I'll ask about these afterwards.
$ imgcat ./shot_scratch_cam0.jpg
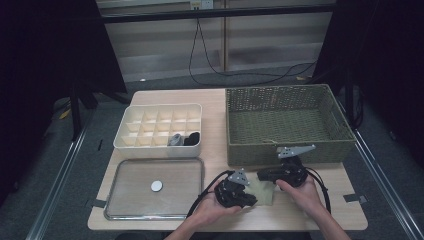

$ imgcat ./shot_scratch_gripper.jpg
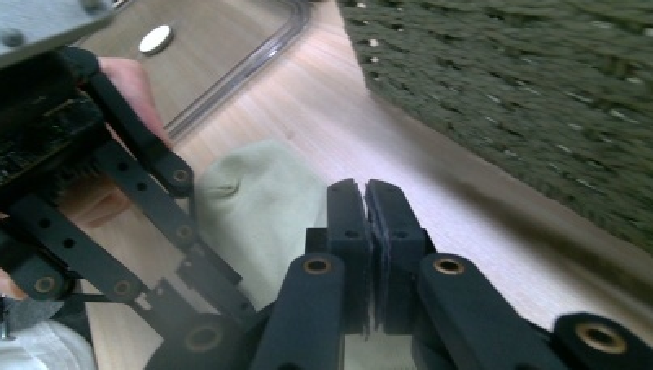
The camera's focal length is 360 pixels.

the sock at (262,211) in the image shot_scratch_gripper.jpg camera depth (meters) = 0.183
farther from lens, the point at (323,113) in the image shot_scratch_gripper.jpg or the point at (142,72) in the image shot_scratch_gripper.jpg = point at (323,113) in the image shot_scratch_gripper.jpg
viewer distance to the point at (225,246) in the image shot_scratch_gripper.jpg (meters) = 0.179
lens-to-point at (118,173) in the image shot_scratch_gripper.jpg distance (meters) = 0.131
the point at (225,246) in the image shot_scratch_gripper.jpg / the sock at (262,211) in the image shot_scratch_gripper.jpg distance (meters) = 0.026
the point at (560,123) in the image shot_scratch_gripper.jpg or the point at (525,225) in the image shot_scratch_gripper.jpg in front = point at (560,123) in the image shot_scratch_gripper.jpg
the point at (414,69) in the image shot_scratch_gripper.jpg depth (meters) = 0.152
